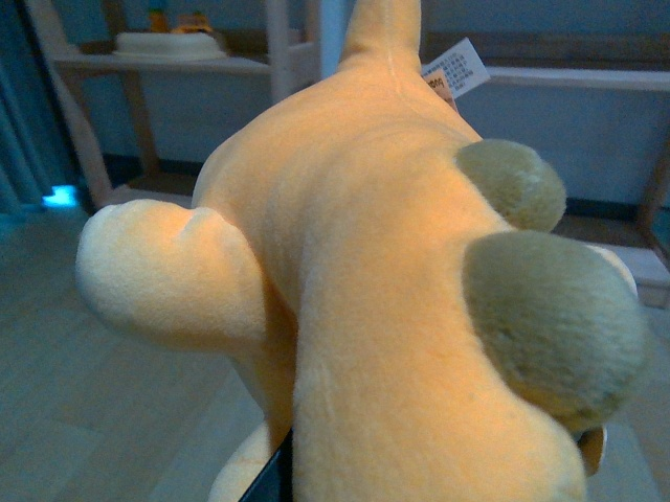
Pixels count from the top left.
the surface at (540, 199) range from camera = 7.0 cm.
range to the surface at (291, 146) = 10.9 cm.
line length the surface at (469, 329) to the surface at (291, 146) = 7.0 cm.
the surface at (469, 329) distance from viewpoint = 6.0 cm.
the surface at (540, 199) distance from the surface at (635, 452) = 82.5 cm.
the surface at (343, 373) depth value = 6.4 cm.
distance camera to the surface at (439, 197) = 6.6 cm.
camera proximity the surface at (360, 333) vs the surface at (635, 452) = The surface at (360, 333).
